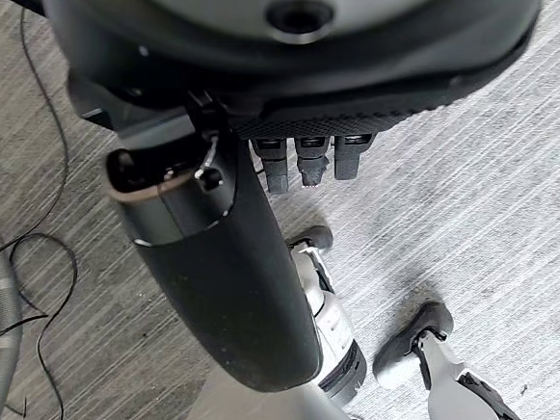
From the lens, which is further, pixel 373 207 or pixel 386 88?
pixel 373 207

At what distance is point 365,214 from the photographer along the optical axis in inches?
23.44

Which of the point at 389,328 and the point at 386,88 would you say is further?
the point at 389,328

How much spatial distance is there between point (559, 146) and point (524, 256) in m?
0.218

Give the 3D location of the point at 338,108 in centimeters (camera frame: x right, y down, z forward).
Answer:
(1.3, -2.3, 6.6)

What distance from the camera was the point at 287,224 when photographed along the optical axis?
60.7 cm

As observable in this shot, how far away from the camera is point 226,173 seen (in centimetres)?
7.1

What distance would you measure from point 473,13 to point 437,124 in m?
0.609

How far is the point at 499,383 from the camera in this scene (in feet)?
2.019

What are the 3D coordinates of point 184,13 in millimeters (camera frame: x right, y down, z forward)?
(-15, -31, 46)

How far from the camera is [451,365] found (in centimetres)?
49.4

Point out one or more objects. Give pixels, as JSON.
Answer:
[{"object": "grey wood-grain floor", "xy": [466, 194]}]

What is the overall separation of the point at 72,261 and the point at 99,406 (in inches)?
13.51

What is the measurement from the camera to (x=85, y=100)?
63 millimetres

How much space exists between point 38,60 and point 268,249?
796mm

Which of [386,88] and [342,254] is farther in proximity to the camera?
[342,254]

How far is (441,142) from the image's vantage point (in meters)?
0.580

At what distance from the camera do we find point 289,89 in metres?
0.059
